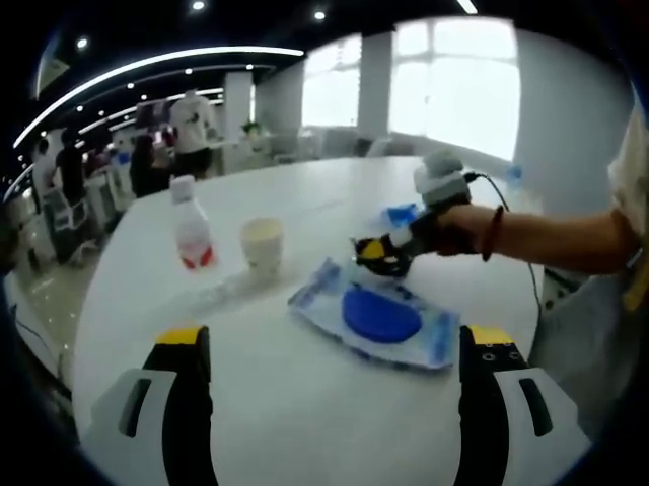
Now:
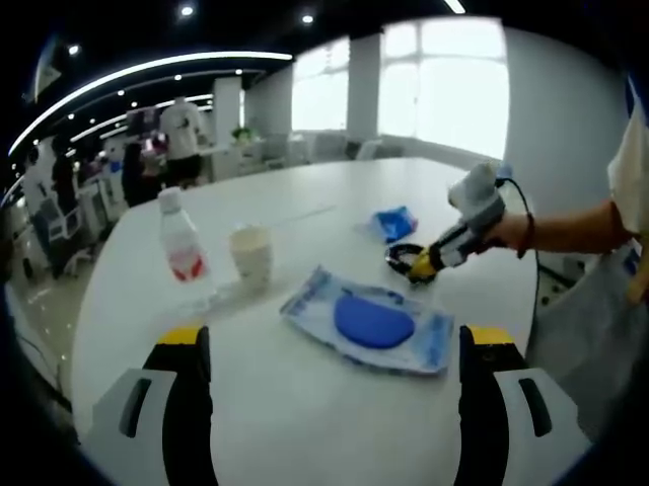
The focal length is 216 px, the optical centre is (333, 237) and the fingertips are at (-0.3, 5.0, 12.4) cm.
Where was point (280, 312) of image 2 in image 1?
[288, 303]
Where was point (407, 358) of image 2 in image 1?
[413, 354]
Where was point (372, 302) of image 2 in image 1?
[380, 296]
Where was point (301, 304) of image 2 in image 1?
[309, 296]
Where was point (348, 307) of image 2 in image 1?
[356, 300]
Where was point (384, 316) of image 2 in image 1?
[392, 310]
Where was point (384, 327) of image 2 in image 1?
[392, 321]
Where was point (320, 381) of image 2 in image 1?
[326, 373]
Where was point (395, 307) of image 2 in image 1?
[403, 302]
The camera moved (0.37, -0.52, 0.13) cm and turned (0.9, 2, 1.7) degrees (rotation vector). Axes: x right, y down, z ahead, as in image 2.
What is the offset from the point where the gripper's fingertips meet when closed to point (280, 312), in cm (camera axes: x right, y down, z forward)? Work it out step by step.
Same point in image 1: (288, 303)
Lens distortion: small
Without the rotation = (288, 303) rotated by (-0.9, -2, -1.7) degrees = (282, 309)
Shift in y = 309 - 312 = -3 px, too small to triangulate
Estimated depth: about 26.0 cm
Right of the camera: about -6.8 cm
Down from the camera: about 9.6 cm
From the fingertips = (right, down, depth) - fingertips = (-6.8, 9.6, 26.0) - (-0.3, 5.0, 12.4) = (-6.5, 4.6, 13.6) cm
Between the fingers? no
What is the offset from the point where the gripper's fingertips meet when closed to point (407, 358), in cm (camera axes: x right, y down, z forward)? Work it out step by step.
Same point in image 1: (413, 354)
Lens distortion: too large to triangulate
Estimated depth: about 20.5 cm
Right of the camera: about 8.4 cm
Down from the camera: about 13.7 cm
From the fingertips = (right, down, depth) - fingertips = (8.4, 13.7, 20.5) - (-0.3, 5.0, 12.4) = (8.7, 8.7, 8.1) cm
Between the fingers? no
